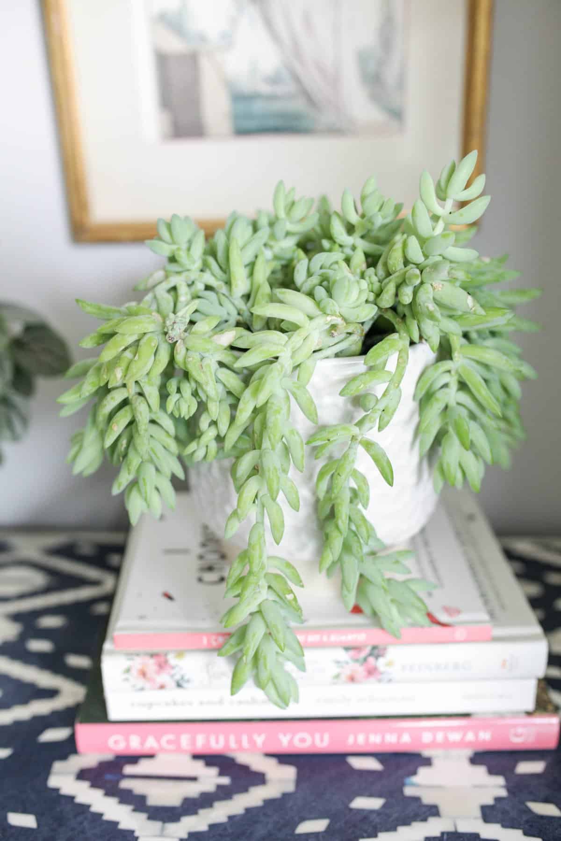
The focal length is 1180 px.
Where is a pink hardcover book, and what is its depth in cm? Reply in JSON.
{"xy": [201, 571], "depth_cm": 65.2}
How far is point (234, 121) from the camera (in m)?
0.72
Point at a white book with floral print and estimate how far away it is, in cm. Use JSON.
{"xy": [354, 662], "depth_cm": 59.3}
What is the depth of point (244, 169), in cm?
73.2
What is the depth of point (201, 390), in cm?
53.8
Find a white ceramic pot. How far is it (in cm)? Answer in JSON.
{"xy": [384, 499], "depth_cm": 57.9}
